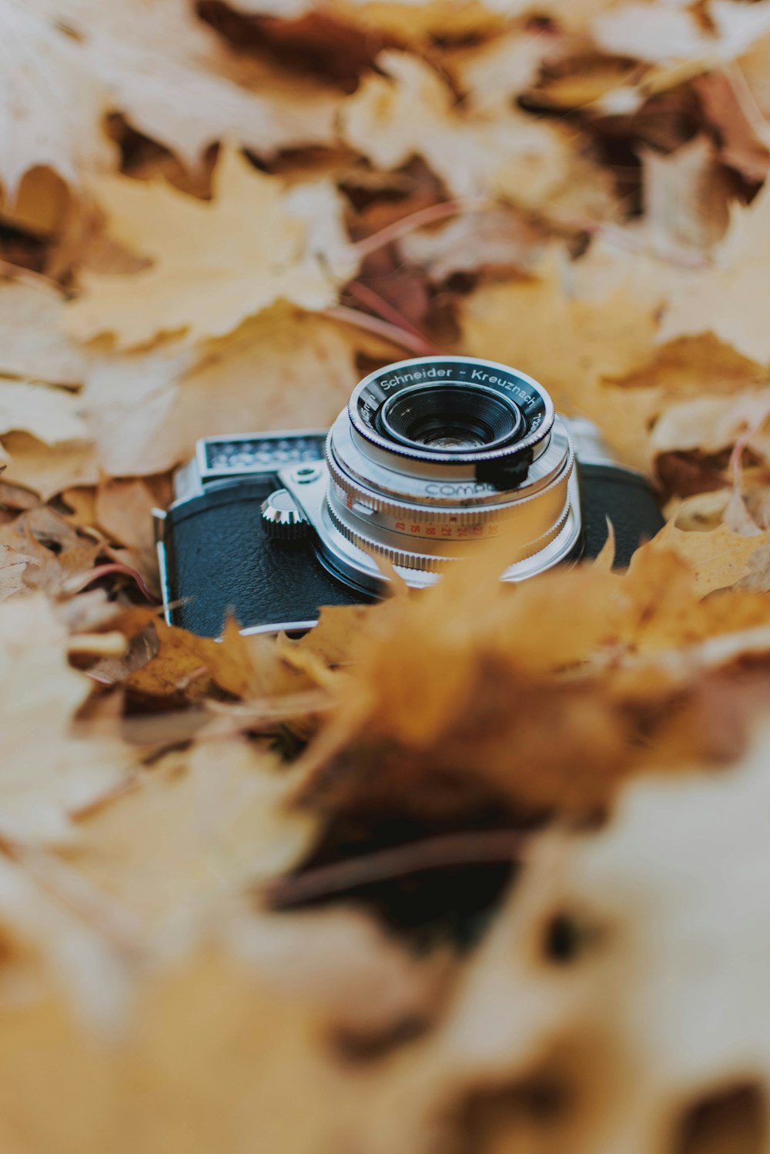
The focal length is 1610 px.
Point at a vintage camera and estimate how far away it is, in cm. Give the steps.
Position in the image: (393, 498)
Edges: (161, 547), (607, 454)
Apparent size = √((607 − 161)² + (547 − 454)²) = 456 px
Actual size ≈ 10.9 cm
Depth = focal length × actual size / apparent size = 1610 × 10.9 / 456 = 38.5 cm
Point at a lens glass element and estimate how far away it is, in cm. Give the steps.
Position in the image: (450, 418)
Edges: (379, 417), (520, 419)
Apparent size = √((520 − 379)² + (419 − 417)²) = 141 px
Actual size ≈ 3.5 cm
Depth = focal length × actual size / apparent size = 1610 × 3.5 / 141 = 40.0 cm
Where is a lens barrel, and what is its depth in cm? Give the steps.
Position in the image: (451, 465)
Edges: (327, 456), (571, 472)
Apparent size = √((571 − 327)² + (472 − 456)²) = 245 px
Actual size ≈ 5.7 cm
Depth = focal length × actual size / apparent size = 1610 × 5.7 / 245 = 37.5 cm
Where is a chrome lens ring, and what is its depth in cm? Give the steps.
Position in the image: (453, 378)
Edges: (350, 403), (553, 415)
Apparent size = √((553 − 350)² + (415 − 403)²) = 203 px
Actual size ≈ 4.9 cm
Depth = focal length × actual size / apparent size = 1610 × 4.9 / 203 = 38.9 cm
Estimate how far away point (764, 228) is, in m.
0.45
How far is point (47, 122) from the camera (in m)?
0.47
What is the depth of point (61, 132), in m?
0.47
